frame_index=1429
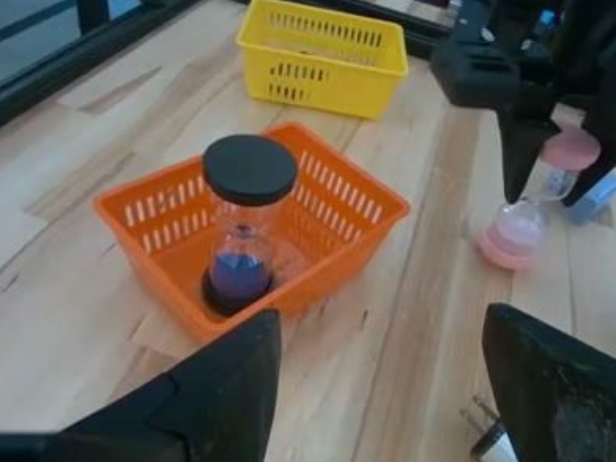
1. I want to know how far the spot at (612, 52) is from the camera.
Maybe 24.1 cm.
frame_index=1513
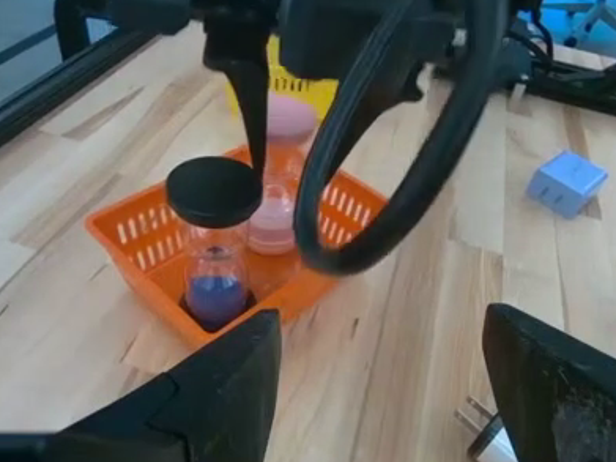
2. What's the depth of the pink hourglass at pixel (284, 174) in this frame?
Roughly 33.2 cm from the viewpoint.
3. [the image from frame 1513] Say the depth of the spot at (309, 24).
Maybe 16.7 cm.
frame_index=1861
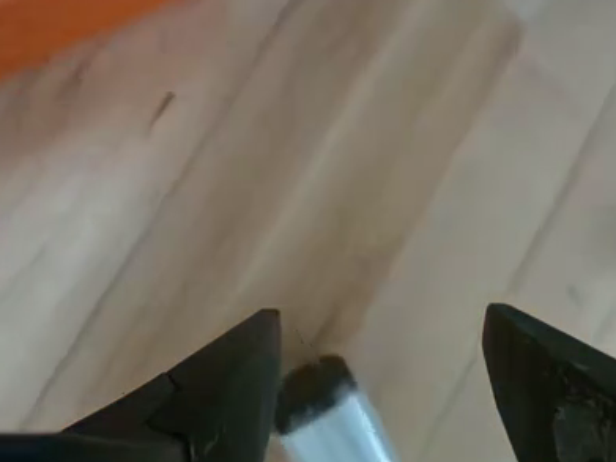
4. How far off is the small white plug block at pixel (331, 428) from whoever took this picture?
Roughly 14.3 cm from the viewpoint.
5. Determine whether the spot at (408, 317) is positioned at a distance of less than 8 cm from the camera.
No.
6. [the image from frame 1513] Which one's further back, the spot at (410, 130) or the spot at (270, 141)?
the spot at (410, 130)
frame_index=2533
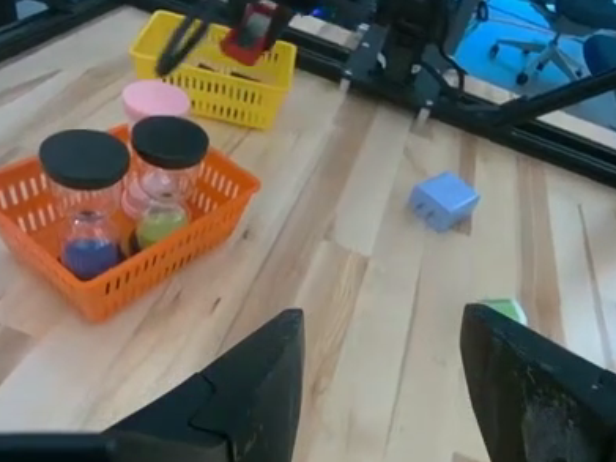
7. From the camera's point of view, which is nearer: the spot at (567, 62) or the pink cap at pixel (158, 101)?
Should be the pink cap at pixel (158, 101).
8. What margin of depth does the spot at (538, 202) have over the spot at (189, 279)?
by 19.0 cm
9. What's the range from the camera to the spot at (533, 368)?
Roughly 7.3 cm from the viewpoint.
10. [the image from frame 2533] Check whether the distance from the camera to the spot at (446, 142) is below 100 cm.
Yes.
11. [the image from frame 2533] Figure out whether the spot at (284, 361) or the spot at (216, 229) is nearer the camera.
I'd say the spot at (284, 361).
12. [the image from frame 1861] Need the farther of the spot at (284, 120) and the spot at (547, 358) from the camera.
The spot at (284, 120) is more distant.
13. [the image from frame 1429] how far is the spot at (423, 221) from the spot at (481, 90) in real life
About 15.5 cm.
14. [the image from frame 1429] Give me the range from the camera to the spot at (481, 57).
Around 26.0 cm.
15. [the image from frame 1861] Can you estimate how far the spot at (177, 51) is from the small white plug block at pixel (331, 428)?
About 12.6 cm, straight-line.
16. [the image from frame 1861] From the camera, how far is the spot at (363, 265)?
Roughly 17.7 cm.
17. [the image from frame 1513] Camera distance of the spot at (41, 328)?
The camera is 30.1 cm from the spot at (41, 328).
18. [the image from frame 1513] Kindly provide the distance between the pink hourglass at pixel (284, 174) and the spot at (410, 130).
I'd say 21.5 cm.
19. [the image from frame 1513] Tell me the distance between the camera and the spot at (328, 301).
I'd say 33.4 cm.
